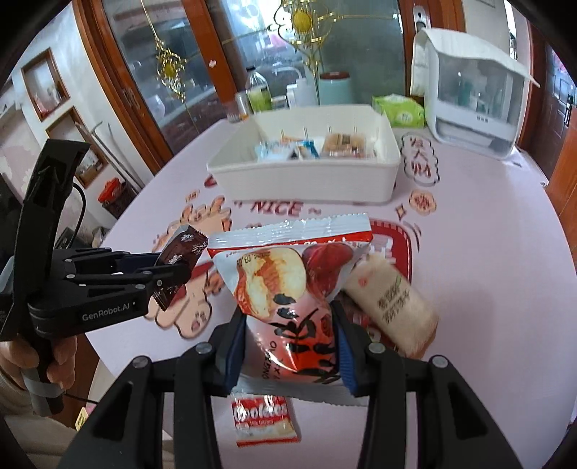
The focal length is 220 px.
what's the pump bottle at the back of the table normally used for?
it's normally used to dispense a liquid like soap or lotion.
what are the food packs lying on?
a table with a pale, patterned cover
distance from camera to the red-and-white bag seen at [288, 289]? Reply in plain English.
The red-and-white bag seen at [288, 289] sits 9.7 centimeters from the camera.
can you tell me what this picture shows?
black gripper parts reach over a pale patterned table with a shiny red-and-white food bag in front, other packs around it, and a white bin of items further back.
Out of the spot at pixel [309, 122] and the spot at pixel [468, 174], which is closer in? Reply in plain English.
Of the spot at pixel [468, 174] and the spot at pixel [309, 122], the one nearer the lens is the spot at pixel [468, 174].
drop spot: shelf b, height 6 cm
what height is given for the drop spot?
6 cm
Tell me if the point seen at [392, 303] is beyond 8.7 centimeters from the camera. True or false?
true
